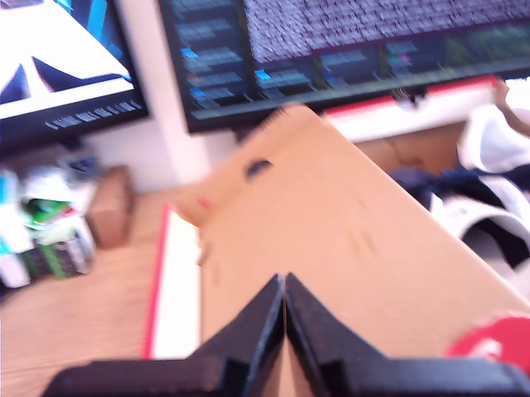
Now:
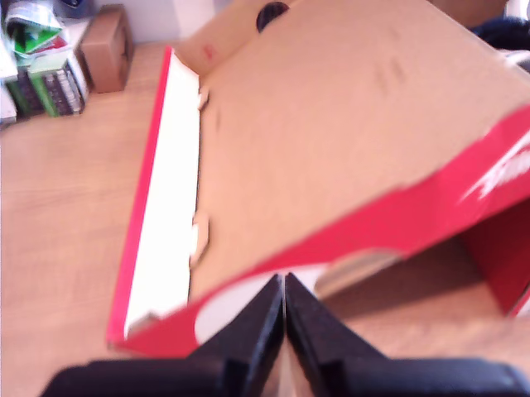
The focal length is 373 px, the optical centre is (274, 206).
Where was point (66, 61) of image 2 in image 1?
[76, 231]
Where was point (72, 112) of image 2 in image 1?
[79, 274]
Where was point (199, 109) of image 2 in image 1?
[198, 264]
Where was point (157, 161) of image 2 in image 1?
[160, 334]
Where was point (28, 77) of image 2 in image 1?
[40, 248]
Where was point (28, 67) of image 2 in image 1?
[41, 239]
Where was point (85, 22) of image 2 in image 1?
[93, 186]
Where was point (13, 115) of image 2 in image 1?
[28, 283]
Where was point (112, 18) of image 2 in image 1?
[117, 181]
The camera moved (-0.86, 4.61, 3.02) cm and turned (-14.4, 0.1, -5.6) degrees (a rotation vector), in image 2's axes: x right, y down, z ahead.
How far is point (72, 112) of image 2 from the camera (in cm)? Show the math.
Match in image 1: (79, 274)
Lens distortion: small
Corrected for the turn = (79, 274) rotated by (14.4, -0.1, 5.6) degrees = (79, 160)
Parallax in y = 160 - 112 = 48 px
Pixels from centre = 160 - 206 = -46 px
Depth = (focal length * move down - pixels from centre * move ahead) / parallax = (373 * 4.61 - (-46) * 3.02) / 48 = (1719.53 - (-138.92)) / 48 = 1858.45 / 48 = 38.7 cm
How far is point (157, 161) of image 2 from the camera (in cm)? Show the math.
Match in image 1: (160, 334)
Lens distortion: small
Corrected for the turn = (160, 334) rotated by (14.4, -0.1, 5.6) degrees = (158, 225)
Parallax in y = 225 - 161 = 64 px
Pixels from centre = 225 - 206 = 19 px
Depth = (focal length * move down - pixels from centre * move ahead) / parallax = (373 * 4.61 - 19 * 3.02) / 64 = (1719.53 - 57.38) / 64 = 1662.15 / 64 = 26.0 cm
